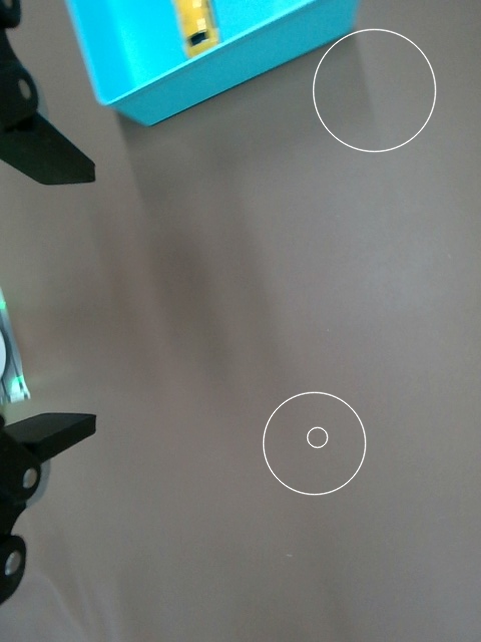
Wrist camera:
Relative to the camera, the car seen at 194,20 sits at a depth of 48 cm.
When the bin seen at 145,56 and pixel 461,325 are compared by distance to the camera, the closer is pixel 461,325.
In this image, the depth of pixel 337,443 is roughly 52 cm.
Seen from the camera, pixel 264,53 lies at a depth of 44 cm.
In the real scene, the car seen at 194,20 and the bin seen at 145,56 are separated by 10 cm, point to point.
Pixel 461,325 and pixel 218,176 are 36 cm apart.
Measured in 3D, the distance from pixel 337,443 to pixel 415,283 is 23 cm.
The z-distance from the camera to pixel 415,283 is 47 cm.
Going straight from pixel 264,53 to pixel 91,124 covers 28 cm.
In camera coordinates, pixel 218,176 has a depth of 53 cm.
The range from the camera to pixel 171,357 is 58 cm.
